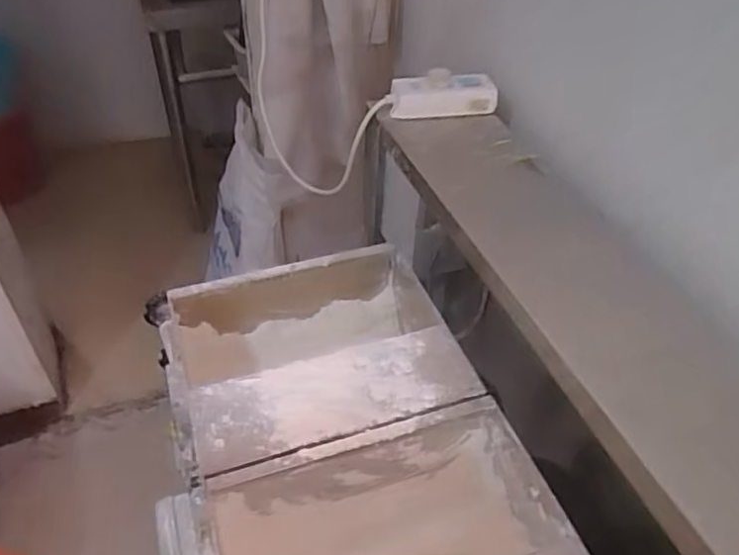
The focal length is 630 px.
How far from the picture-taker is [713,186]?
27.45 inches

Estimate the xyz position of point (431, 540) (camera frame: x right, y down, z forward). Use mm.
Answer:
(63, 265, 630)

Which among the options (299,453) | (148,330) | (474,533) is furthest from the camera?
(148,330)

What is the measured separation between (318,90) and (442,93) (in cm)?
42.0

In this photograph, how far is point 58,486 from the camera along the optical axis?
1613 mm

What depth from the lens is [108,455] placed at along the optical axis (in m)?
1.636

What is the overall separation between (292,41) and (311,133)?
0.761ft

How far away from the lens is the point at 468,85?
2.872ft

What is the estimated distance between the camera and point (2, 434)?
1582 mm

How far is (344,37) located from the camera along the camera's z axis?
1147mm

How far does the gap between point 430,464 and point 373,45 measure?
0.823 m

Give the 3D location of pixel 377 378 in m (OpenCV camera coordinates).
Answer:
(0.008, 0.101, 0.625)

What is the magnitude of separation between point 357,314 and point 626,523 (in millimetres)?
422

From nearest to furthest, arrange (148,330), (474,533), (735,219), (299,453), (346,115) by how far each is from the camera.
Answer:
(299,453), (474,533), (735,219), (346,115), (148,330)

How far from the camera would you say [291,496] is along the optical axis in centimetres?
61.6

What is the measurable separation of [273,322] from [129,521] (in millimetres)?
1055

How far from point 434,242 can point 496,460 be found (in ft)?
1.312

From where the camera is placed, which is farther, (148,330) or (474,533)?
(148,330)

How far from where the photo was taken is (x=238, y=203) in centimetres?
146.8

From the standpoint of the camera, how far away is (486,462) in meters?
0.652

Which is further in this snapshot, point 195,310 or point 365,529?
point 195,310

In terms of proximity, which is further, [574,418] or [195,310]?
[574,418]

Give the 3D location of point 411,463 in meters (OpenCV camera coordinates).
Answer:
(0.043, 0.195, 0.656)
